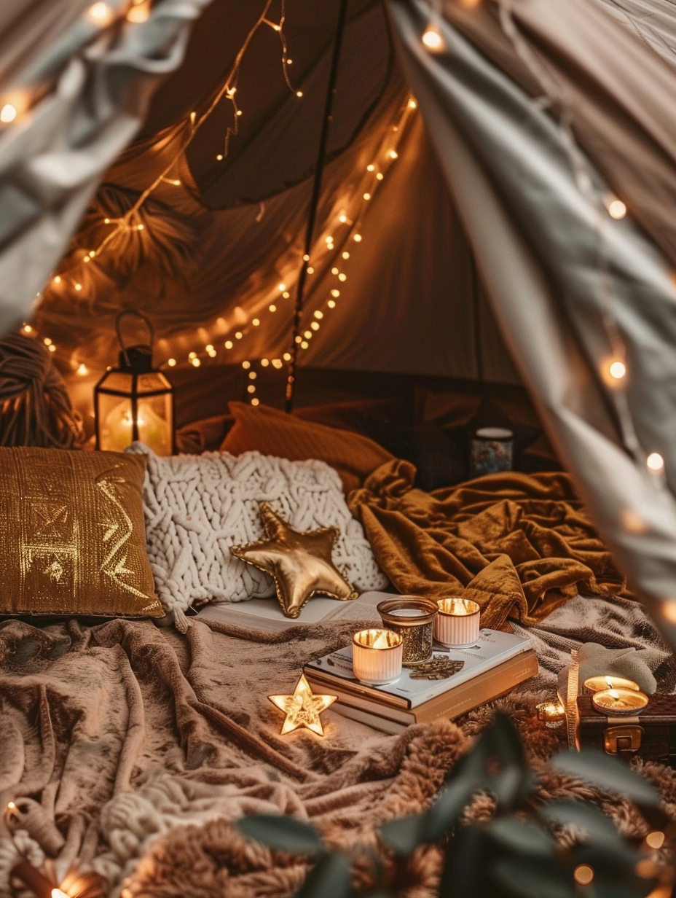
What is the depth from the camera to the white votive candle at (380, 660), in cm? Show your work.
Opposite edges: (377, 628), (377, 685)
Real size across the view ~ 8.4 cm
Size in pixels = 685 - 628 = 57 px
Focal length ~ 900 px
Distance from the camera = focal length * real size / size in pixels = 900 * 8.4 / 57 = 132.6 cm
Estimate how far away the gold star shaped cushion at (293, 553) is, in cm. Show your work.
Opposite edges: (261, 502), (347, 600)
Real size across the view ~ 27.5 cm
Size in pixels = sqrt((347 - 261)**2 + (600 - 502)**2) = 130 px
Distance from the camera = focal length * real size / size in pixels = 900 * 27.5 / 130 = 190.4 cm
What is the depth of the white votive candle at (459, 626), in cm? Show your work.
Opposite edges: (456, 597), (456, 648)
Real size across the view ~ 8.4 cm
Size in pixels = 648 - 597 = 51 px
Distance from the camera = focal length * real size / size in pixels = 900 * 8.4 / 51 = 148.2 cm
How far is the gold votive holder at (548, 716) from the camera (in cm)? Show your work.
Opposite edges: (536, 714), (565, 714)
Real size across the view ~ 4.3 cm
Size in pixels = 565 - 536 = 29 px
Distance from the camera = focal length * real size / size in pixels = 900 * 4.3 / 29 = 133.4 cm
